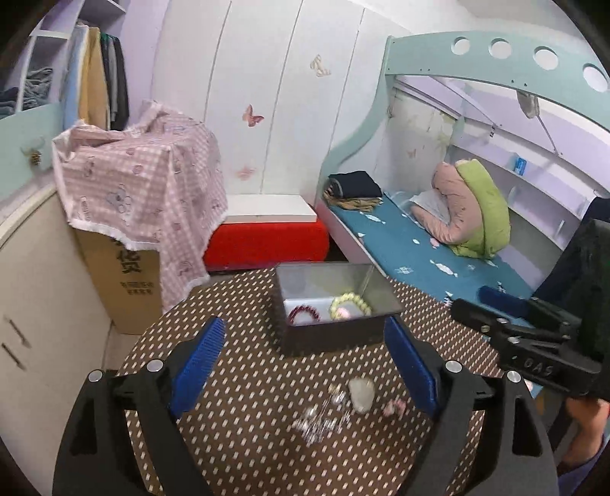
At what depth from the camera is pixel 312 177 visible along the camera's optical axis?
1.54 meters

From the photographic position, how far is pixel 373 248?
3.591 ft

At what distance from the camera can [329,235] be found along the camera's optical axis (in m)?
1.47

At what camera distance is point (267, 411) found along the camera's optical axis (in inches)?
7.90

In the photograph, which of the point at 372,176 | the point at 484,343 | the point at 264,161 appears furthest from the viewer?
the point at 372,176

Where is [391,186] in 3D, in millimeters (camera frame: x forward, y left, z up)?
(1765, -688, 563)

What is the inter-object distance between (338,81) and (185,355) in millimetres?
1587

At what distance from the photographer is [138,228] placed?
1.861ft

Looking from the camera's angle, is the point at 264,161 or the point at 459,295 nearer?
the point at 459,295

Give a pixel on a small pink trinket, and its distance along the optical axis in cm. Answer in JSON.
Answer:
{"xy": [394, 408], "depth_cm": 21.7}

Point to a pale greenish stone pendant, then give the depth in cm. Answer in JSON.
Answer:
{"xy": [361, 394], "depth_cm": 22.4}

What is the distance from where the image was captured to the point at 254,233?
1228mm

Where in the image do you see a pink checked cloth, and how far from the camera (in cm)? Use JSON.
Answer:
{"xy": [145, 179], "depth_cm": 52.4}

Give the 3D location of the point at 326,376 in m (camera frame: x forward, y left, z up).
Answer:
(0.247, -0.023, -0.139)

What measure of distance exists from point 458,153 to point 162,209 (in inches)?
84.23

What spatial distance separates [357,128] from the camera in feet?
4.59

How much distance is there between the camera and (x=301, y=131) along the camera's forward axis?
1.32m

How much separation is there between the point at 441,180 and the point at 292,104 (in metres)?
1.07

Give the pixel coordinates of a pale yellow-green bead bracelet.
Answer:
[350,304]

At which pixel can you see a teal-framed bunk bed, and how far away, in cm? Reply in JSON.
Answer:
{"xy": [426, 244], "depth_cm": 125.4}

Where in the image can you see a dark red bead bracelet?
(304, 314)

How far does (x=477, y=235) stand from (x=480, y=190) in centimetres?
29.4

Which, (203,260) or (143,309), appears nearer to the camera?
(143,309)
